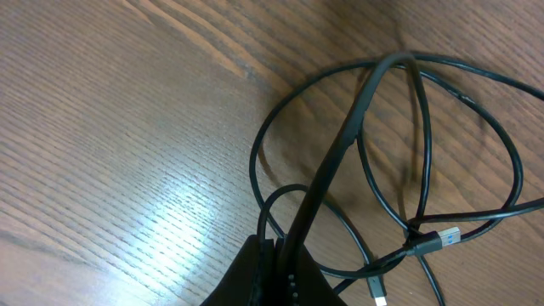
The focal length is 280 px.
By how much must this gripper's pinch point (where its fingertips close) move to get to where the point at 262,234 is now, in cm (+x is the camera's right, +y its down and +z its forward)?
(-0.8, 2.8, 11.6)

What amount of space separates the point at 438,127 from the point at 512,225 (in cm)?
10.9

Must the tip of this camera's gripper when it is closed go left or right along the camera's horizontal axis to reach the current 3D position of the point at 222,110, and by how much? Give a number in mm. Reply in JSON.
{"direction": "left", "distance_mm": 38}

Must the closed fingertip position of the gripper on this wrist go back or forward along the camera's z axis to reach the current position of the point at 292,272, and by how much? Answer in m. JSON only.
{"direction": "back", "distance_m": 0.023}

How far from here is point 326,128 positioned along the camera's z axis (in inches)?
8.37

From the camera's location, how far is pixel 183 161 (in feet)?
0.684

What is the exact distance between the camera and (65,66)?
0.196 metres

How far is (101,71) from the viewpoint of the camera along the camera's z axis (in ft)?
0.650

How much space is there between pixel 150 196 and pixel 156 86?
0.083 m

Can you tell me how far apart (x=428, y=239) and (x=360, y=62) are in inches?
5.69

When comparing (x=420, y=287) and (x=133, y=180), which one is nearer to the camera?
(x=133, y=180)

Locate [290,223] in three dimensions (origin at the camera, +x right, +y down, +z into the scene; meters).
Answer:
(0.013, 0.056, 0.219)

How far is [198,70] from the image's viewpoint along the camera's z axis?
0.202 m

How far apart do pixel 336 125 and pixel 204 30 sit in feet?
0.394

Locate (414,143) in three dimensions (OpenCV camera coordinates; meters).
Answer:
(0.111, -0.008, 0.218)

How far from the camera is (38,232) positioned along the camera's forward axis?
208mm

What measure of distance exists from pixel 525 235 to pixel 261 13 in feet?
0.932

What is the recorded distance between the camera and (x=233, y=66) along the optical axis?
204 millimetres

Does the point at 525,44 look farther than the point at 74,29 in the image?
Yes

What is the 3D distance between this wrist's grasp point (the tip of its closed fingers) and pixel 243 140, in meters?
0.124

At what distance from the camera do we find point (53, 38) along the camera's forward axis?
0.194m

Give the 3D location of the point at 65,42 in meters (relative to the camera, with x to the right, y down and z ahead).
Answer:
(-0.148, -0.079, 0.195)

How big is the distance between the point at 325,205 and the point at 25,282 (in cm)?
24.0

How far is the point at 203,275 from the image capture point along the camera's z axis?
0.719 ft

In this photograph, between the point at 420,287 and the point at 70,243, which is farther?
the point at 420,287
